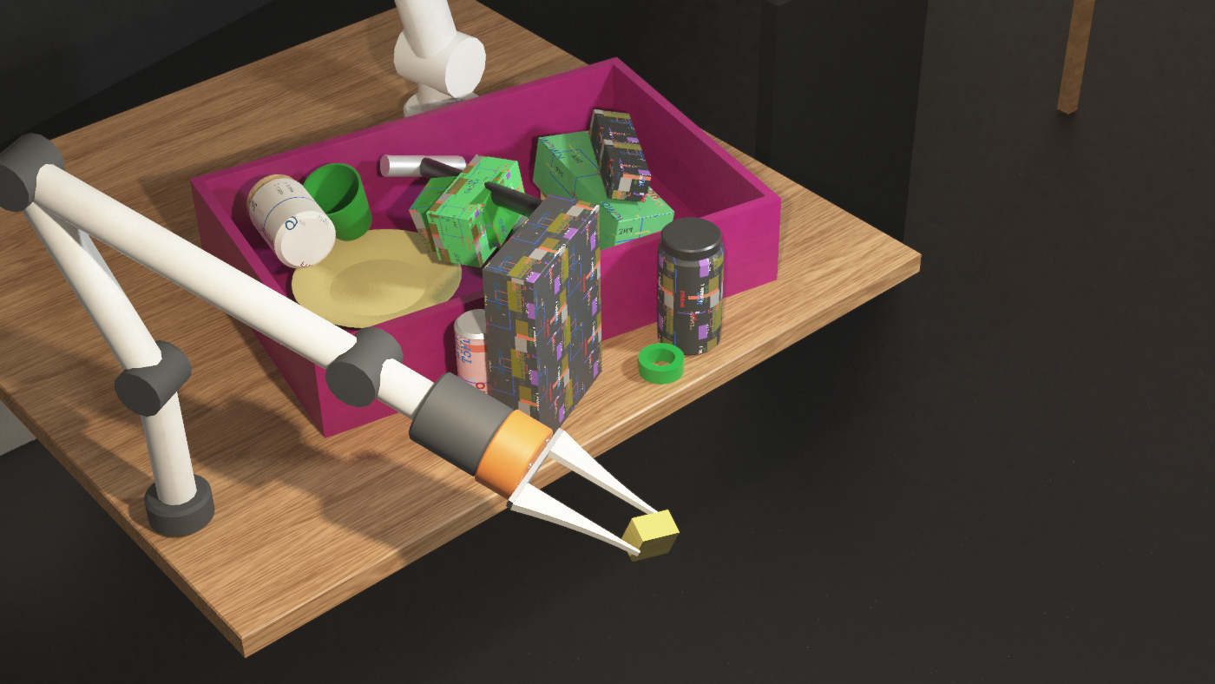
1. Can you tell how far pixel (861, 676) is from the camera?
2.98 m
2. Is the box at (546, 311) or the cup at (341, 199) the nearer one?
the box
3. what's the real distance the cup at (341, 199) to pixel (595, 291)
0.44 m
4. Is pixel (791, 99) nearer than 2.4 m to the camera or not? Answer yes or no.
no
5. Which is closer to the camera if you compare pixel (595, 291) and pixel (422, 88)?
pixel (595, 291)
6. Between pixel (883, 17) and pixel (147, 492), which is nearer the lens?
pixel (147, 492)
7. Estimate how far from the lens pixel (773, 658) is.
3.01 m
